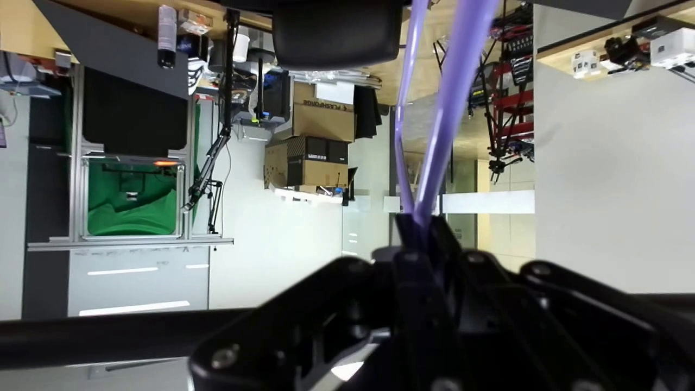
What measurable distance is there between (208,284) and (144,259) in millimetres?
635

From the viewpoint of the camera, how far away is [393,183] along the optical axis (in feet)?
16.048

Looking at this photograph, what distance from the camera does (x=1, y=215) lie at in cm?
318.5

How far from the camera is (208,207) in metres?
2.948

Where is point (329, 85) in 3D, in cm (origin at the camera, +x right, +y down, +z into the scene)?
(-19.9, -110.7, 393.0)

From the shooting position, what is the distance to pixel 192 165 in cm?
254.5

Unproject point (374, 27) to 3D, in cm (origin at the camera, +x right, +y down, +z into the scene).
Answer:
(4.7, -31.9, 74.7)

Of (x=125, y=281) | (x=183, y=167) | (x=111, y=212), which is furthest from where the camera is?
(x=125, y=281)

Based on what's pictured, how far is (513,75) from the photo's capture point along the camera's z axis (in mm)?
3081

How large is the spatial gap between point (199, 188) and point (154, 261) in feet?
8.487

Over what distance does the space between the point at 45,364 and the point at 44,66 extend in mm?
2518

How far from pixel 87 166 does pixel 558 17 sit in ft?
8.962

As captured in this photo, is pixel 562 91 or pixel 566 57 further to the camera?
pixel 562 91

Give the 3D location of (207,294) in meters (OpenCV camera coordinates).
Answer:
(-1.413, 0.958, 3.956)

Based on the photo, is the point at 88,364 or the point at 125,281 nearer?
the point at 88,364

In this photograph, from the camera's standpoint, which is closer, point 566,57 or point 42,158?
point 566,57

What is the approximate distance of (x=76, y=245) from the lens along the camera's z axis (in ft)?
7.428

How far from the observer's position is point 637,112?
6.085ft

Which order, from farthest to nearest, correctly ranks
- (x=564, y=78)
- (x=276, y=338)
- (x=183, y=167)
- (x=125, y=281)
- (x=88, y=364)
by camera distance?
(x=125, y=281)
(x=183, y=167)
(x=564, y=78)
(x=88, y=364)
(x=276, y=338)

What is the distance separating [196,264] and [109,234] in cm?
91.1

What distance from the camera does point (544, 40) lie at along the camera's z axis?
224.3 cm

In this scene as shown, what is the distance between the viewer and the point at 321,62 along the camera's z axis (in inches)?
30.95

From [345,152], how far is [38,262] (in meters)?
2.798
